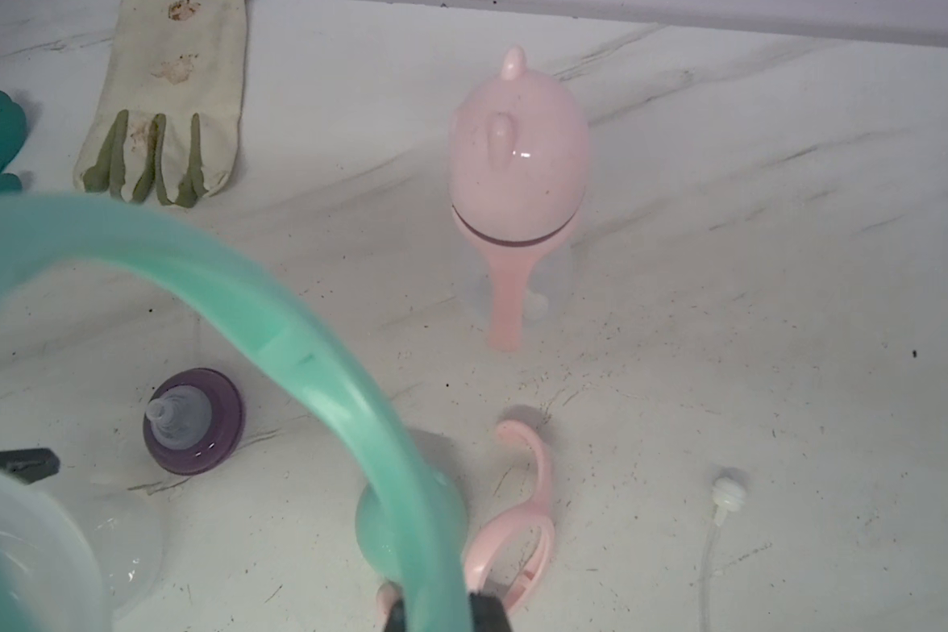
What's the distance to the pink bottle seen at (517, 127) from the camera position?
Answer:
The depth at the pink bottle seen at (517, 127) is 8.9 inches.
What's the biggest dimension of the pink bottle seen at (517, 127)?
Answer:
The real-world length of the pink bottle seen at (517, 127) comes to approximately 5.3 inches.
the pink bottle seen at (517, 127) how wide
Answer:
Edge to edge, the pink bottle seen at (517, 127) spans 2.4 inches.
